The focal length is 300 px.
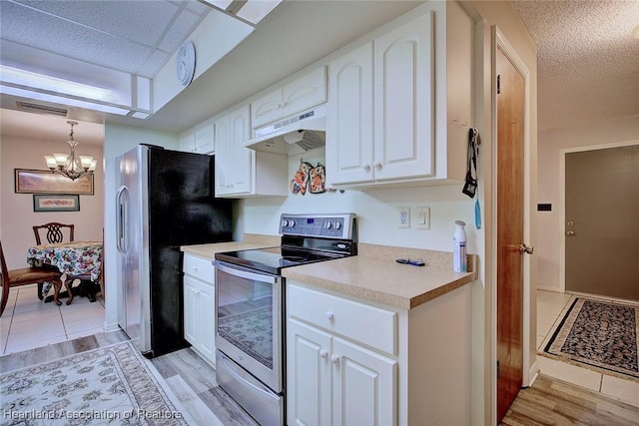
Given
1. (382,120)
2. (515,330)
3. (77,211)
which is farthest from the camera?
(77,211)

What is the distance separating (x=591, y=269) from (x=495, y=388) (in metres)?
3.71

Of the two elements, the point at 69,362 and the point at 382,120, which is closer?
the point at 382,120

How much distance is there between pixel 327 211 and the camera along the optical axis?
86.7 inches

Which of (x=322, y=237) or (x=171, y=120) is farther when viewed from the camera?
(x=171, y=120)

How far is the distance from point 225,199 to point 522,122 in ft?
8.39

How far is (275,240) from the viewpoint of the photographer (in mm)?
2625

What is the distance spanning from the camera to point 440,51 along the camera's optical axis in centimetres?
129

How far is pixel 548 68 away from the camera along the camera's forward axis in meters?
2.53

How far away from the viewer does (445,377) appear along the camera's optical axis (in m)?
1.30

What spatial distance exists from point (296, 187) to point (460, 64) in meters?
1.44

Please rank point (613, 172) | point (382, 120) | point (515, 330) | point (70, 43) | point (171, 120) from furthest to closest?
point (613, 172) > point (171, 120) > point (70, 43) > point (515, 330) > point (382, 120)

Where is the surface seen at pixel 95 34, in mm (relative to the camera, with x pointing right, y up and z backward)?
(-1603, 1278, -2135)

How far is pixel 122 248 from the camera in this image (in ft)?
9.13

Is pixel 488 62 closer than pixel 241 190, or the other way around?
pixel 488 62

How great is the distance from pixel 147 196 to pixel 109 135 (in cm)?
125

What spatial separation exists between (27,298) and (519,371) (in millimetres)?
5736

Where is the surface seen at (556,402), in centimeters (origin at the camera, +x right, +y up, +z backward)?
(147, -118, -185)

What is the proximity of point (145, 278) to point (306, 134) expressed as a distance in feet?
5.75

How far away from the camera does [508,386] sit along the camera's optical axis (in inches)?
70.1

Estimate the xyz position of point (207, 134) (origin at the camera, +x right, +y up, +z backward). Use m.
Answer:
(-1.13, 0.79, -3.01)

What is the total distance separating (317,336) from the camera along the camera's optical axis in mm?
1373

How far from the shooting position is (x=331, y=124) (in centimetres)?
172
